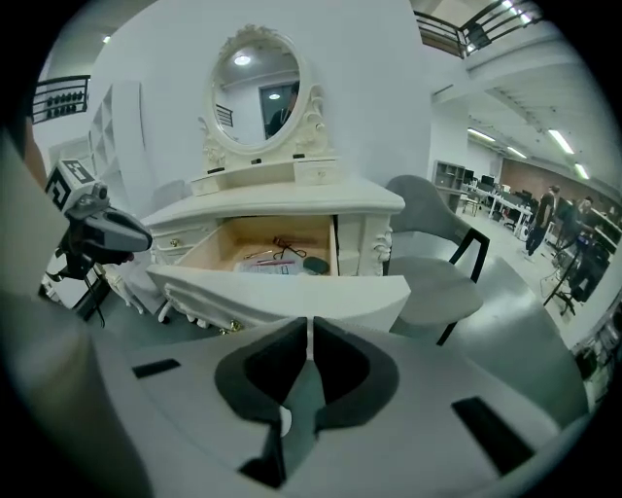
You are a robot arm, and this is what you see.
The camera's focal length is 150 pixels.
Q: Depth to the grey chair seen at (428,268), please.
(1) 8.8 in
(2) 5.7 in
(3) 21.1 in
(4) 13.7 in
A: 3
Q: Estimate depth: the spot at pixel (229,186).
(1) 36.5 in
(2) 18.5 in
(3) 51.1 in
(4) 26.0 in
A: 4
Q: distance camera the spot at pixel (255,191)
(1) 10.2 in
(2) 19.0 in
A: 2
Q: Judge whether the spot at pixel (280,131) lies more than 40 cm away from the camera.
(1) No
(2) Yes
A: 2
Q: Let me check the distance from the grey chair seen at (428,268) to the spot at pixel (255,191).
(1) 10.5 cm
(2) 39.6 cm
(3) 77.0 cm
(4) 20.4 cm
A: 3
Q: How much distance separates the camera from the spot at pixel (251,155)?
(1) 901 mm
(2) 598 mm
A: 2
